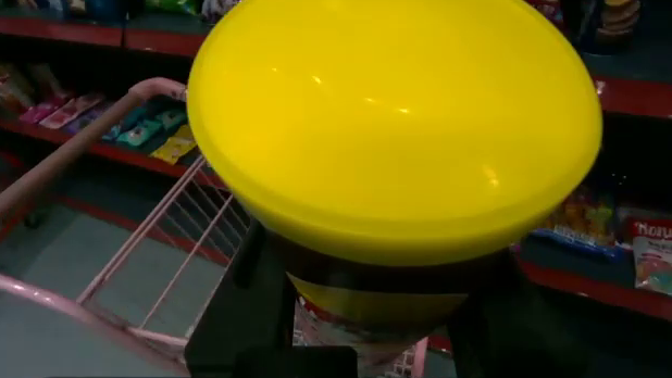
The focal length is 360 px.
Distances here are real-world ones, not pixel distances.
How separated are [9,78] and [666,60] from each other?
197.2 centimetres

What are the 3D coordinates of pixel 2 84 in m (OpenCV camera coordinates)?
(-1.323, -0.417, 1.406)

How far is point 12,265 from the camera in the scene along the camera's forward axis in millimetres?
1664

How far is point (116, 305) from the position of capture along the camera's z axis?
146.2 centimetres

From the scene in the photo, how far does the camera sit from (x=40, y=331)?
55.41 inches

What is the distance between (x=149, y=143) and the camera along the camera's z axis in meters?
1.170

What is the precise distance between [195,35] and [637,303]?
1.048m

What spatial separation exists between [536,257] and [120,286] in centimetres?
159.9

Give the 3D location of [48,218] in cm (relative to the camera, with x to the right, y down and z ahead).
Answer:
(-150.6, 15.6, 183.5)

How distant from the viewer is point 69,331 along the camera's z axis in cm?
139.1

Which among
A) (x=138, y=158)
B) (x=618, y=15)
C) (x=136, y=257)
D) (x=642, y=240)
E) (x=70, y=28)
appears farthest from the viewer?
(x=136, y=257)

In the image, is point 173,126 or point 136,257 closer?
point 173,126

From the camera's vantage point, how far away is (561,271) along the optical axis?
72.2cm

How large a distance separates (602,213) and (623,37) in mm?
440

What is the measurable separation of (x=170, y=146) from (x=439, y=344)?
1043mm

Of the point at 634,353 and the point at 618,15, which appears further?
the point at 634,353

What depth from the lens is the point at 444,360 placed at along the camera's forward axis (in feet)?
3.477

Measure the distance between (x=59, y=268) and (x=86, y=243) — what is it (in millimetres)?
150

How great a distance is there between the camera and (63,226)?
1795 mm

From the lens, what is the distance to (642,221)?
2.437 feet

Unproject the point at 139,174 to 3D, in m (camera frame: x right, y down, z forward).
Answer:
(-1.044, -0.077, 1.873)

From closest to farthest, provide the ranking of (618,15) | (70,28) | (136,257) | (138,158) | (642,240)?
(618,15) → (642,240) → (70,28) → (138,158) → (136,257)

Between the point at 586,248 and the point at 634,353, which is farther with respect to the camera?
the point at 634,353
